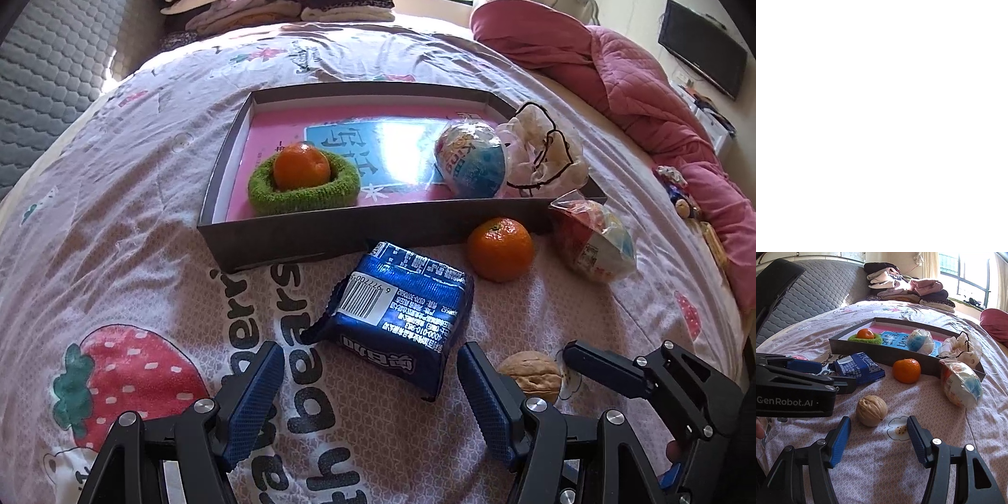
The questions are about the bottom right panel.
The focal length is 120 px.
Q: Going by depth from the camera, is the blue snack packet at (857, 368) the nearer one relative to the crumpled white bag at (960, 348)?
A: Yes
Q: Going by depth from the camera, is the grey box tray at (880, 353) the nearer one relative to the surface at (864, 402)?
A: No
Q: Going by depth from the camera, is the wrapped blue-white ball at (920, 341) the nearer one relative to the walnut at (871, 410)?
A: No
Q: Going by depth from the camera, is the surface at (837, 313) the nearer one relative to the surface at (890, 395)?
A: No
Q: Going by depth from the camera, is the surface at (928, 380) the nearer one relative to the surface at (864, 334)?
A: Yes
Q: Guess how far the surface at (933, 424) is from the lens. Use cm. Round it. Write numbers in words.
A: Twelve centimetres
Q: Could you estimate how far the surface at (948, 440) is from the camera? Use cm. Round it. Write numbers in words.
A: Ten centimetres
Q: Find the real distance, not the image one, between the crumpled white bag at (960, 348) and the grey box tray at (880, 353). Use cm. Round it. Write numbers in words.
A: Fifteen centimetres
